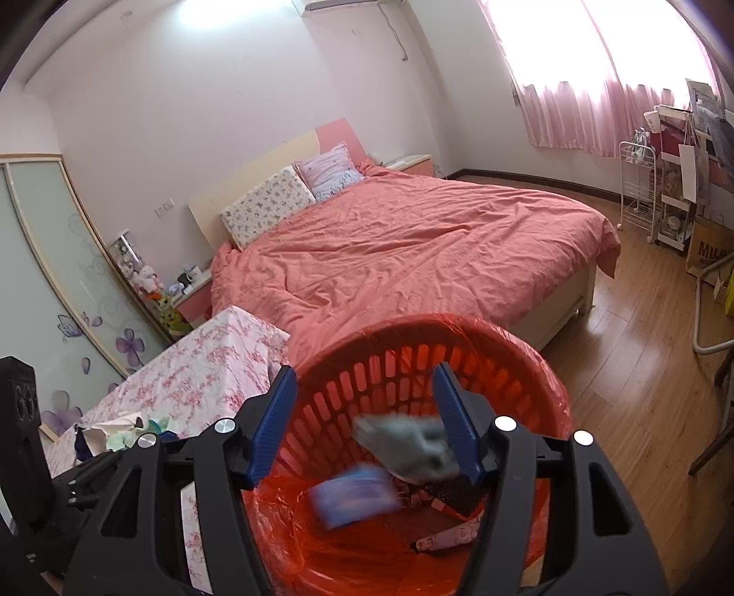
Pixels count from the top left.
Input: Looking at this photo, what's the depth of the coral cover located at column 413, row 257, in m?
Output: 0.87 m
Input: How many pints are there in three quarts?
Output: Six pints
Input: If I'm looking through this camera, how far away is the blue tissue pack located at column 350, row 500, in m?
Output: 0.22 m
Input: Estimate the distance between the camera and the red slatted basket located at column 542, row 367. Report lengths in m.
Output: 0.18 m
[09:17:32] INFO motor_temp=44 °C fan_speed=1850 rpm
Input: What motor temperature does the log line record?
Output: The log line records a motor temperature of 44 °C.
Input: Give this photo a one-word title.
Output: Bedroom
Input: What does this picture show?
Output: A robot gripper reaches over a red plastic basket with a few items in it, in a room with a pink-covered bed and a flower-patterned table.
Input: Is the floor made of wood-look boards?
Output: Yes, it is.
